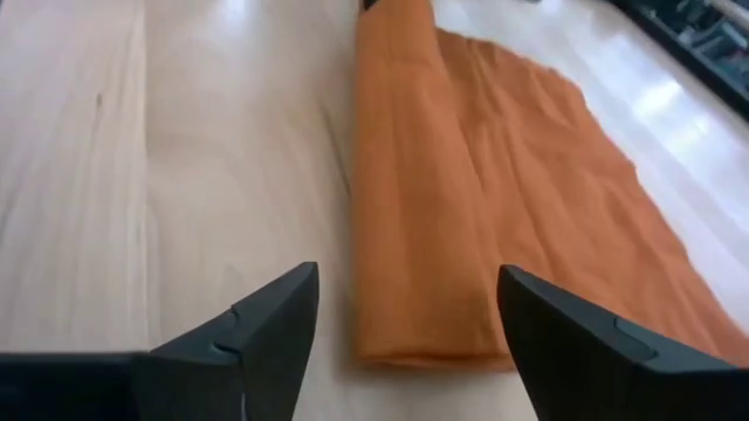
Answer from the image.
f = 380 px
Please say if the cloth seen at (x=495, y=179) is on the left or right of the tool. I'd say right.
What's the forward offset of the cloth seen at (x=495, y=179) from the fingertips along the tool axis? Around 8.9 cm to go.
